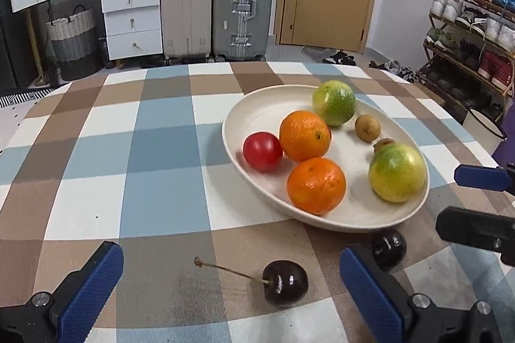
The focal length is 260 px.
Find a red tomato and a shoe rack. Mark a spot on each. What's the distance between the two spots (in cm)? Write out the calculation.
Red tomato: pixel (262, 151), depth ≈ 27.2 cm
Shoe rack: pixel (433, 50), depth ≈ 147.4 cm
Difference in the image plane ≈ 188.8 cm
Depth difference = 147.4 − 27.2 = 120.2 cm
Straight-line distance = √(difference in the image plane² + depth difference²) = √(188.8² + 120.2²) = 223.8 cm
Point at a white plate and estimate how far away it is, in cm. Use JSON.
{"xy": [361, 211], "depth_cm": 25.3}
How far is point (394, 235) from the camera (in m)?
0.20
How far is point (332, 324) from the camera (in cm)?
17.1
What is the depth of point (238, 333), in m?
0.17
